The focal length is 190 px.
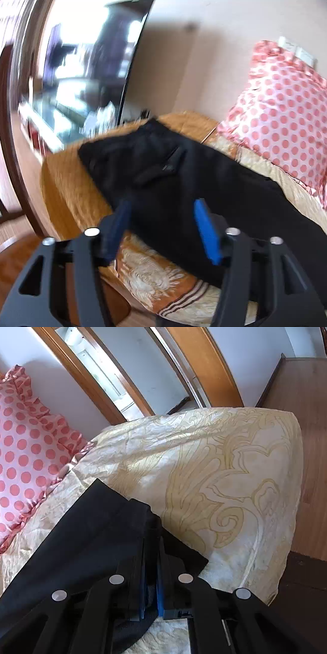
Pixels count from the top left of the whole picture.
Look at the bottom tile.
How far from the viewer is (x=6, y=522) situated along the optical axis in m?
0.344

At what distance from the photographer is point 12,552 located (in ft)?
0.964

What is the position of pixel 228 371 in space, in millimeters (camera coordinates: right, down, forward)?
(513, -923, 1161)

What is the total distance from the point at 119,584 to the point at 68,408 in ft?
2.102

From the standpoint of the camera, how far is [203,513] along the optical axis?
0.429ft

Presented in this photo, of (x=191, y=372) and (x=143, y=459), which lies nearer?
(x=143, y=459)

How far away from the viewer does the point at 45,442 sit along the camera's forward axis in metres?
0.388

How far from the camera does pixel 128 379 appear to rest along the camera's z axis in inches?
83.81

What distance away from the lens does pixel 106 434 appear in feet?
1.390

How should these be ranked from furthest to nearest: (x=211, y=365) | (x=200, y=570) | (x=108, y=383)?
(x=108, y=383) → (x=211, y=365) → (x=200, y=570)

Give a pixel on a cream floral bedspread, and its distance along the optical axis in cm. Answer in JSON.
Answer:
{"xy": [227, 468], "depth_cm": 14.9}

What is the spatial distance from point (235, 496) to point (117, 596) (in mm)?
101

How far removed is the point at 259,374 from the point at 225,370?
2.702ft

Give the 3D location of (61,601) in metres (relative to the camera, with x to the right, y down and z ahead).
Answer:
(-0.040, 0.045, 0.056)

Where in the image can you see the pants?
(91,546)

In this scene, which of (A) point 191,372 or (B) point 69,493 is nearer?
(B) point 69,493

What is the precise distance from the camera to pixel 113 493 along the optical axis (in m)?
0.207

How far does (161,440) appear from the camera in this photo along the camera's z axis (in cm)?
25.0

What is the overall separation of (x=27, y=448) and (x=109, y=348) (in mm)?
2323
